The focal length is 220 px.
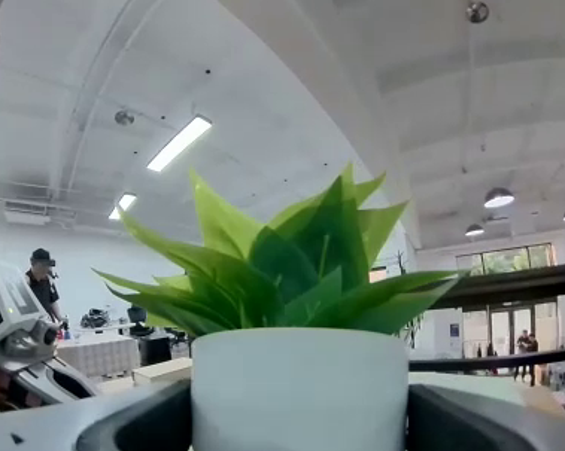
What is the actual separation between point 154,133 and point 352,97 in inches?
129.47

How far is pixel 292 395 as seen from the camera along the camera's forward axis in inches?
2.14

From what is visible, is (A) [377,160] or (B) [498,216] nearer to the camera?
(A) [377,160]

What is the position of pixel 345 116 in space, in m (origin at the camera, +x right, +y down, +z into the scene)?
(0.411, -0.756, 1.487)

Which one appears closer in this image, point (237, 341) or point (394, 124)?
point (237, 341)

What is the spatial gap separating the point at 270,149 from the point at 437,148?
315.3cm

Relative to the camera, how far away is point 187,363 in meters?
0.669

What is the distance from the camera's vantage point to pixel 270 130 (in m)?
3.759

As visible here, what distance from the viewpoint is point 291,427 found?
1.99 inches

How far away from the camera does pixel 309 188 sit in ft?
18.876

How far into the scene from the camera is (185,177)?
479.7cm

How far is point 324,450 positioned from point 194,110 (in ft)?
12.415

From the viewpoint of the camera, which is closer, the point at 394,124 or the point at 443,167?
the point at 394,124

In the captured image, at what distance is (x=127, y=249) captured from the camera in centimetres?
532.9

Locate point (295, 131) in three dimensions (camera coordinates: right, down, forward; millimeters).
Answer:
(213, -1613, 3839)

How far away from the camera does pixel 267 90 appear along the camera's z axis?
2.973 meters

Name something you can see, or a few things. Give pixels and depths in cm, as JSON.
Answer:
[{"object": "white pot", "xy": [295, 423], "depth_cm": 5.1}]

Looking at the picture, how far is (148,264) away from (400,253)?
6.366 meters
